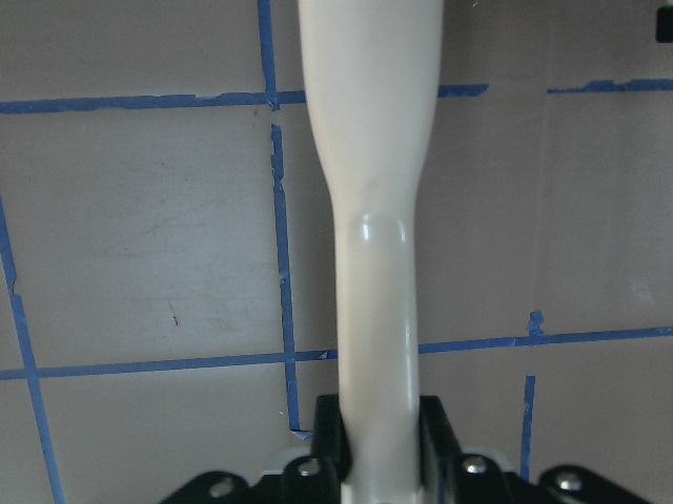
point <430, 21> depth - 14cm
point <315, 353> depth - 47cm
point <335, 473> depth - 12cm
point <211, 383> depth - 47cm
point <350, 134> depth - 14cm
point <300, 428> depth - 49cm
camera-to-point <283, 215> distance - 43cm
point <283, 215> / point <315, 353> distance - 14cm
